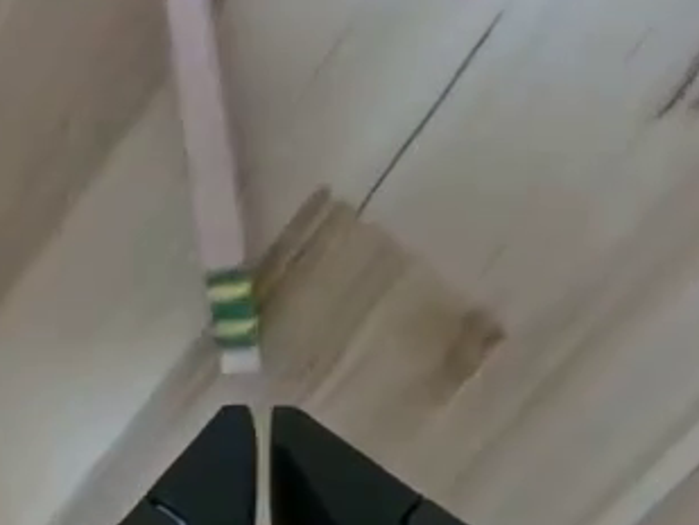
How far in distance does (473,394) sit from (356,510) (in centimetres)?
7.0

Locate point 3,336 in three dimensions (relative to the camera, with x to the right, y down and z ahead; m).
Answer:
(-0.063, 0.013, 0.125)

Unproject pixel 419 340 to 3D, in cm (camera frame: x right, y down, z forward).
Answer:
(1.2, 1.4, 13.5)

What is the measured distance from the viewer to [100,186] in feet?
0.404

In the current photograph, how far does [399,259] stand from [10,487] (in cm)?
8.5

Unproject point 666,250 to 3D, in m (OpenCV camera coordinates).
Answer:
(0.053, -0.002, 0.138)

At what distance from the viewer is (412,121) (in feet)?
0.422

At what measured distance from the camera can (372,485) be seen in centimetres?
7.8

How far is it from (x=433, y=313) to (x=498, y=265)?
0.014 m

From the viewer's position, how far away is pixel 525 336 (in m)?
0.137

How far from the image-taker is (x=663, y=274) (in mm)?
138

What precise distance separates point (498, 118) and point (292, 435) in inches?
2.67

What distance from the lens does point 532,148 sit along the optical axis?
0.433 feet

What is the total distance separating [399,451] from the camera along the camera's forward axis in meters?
0.138

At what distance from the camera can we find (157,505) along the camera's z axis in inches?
2.71

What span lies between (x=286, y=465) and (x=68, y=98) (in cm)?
7.4

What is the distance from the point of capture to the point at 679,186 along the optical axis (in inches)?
5.36
